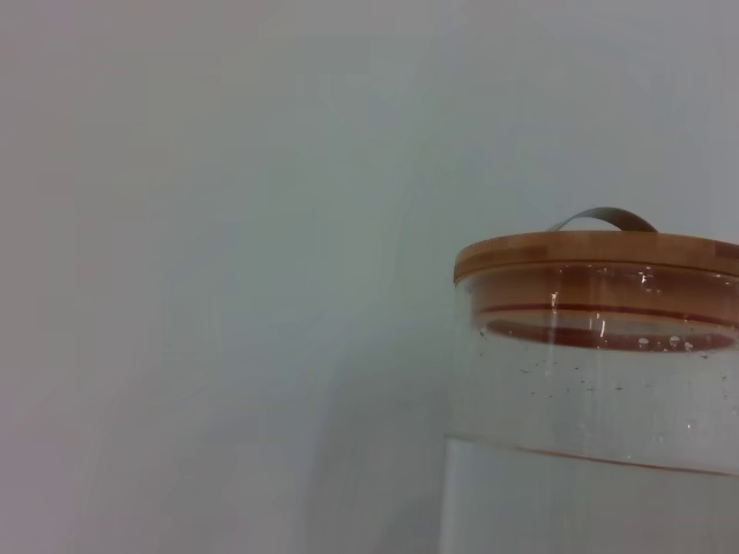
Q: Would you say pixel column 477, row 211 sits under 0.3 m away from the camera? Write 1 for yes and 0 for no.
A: 0
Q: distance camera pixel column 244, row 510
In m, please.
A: 0.374 m
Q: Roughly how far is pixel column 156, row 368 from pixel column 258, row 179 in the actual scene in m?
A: 0.121 m
